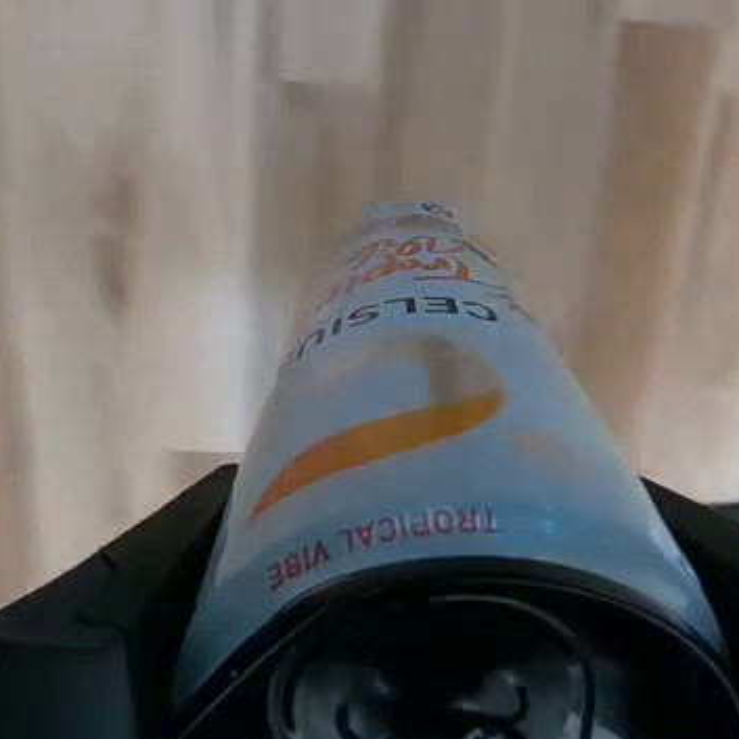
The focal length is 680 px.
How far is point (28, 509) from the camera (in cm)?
28.0
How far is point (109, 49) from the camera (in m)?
0.23
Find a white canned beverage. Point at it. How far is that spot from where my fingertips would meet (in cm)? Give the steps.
Where the fingertips would meet: at (439, 492), depth ≈ 10.9 cm
White canned beverage: at (434, 461), depth ≈ 7.2 cm
Forward = object depth − fingertip depth = 7.2 − 10.9 = -3.7 cm
Right of the fingertips ≈ -0.4 cm
Down from the fingertips ≈ -0.9 cm
Distance = √(forward² + right² + down²) = √((-3.7)² + (-0.4)² + (-0.9)²) = 3.8 cm
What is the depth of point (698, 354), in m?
0.29
